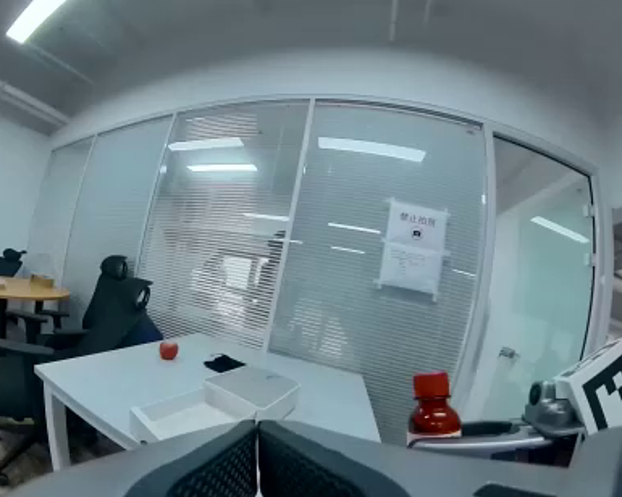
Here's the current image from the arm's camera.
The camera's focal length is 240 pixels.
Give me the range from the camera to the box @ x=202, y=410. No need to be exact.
48cm
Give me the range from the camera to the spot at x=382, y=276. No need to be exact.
132cm
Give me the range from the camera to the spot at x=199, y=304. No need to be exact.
136cm
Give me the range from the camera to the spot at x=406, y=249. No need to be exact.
134cm
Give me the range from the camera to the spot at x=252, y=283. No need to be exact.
136cm
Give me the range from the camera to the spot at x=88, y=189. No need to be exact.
166cm
